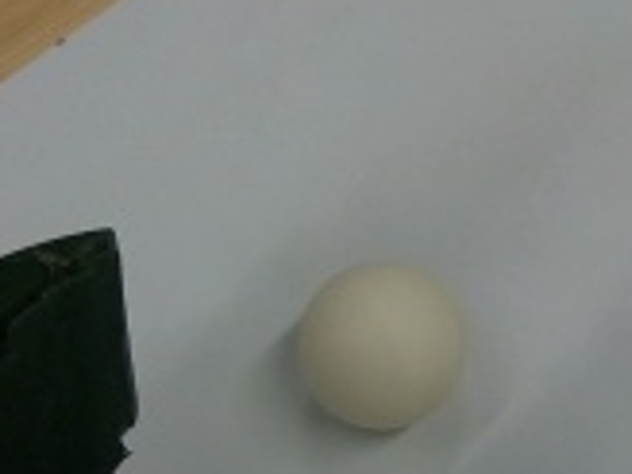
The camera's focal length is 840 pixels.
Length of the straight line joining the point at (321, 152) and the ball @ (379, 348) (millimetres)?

91 mm

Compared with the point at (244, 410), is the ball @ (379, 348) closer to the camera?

yes

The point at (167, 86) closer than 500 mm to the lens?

yes

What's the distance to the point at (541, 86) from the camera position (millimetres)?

265 mm

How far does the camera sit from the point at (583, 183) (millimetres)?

243 mm

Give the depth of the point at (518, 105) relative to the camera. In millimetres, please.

262 mm

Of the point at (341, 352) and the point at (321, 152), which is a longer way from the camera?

the point at (321, 152)

